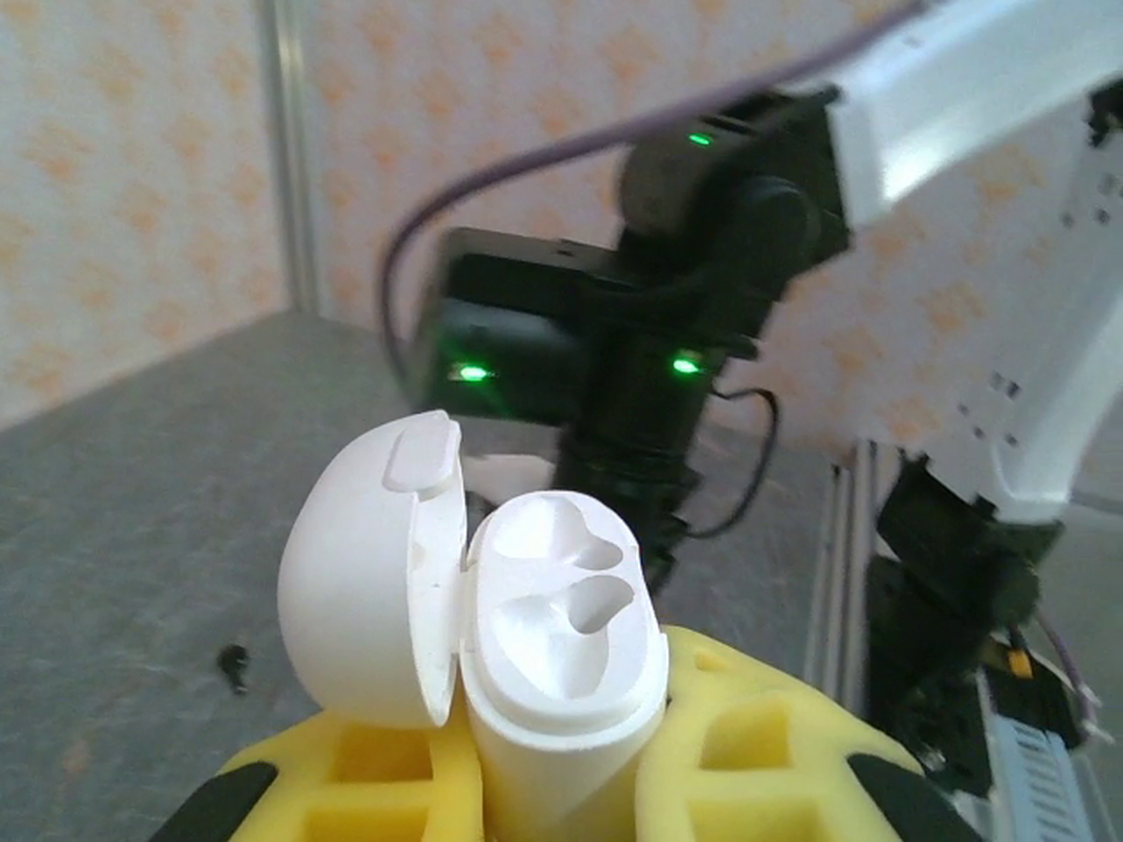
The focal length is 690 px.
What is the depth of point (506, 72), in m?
0.726
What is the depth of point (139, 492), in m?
0.558
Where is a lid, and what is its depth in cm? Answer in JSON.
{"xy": [369, 588], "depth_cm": 5.8}
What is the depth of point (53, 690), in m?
0.397
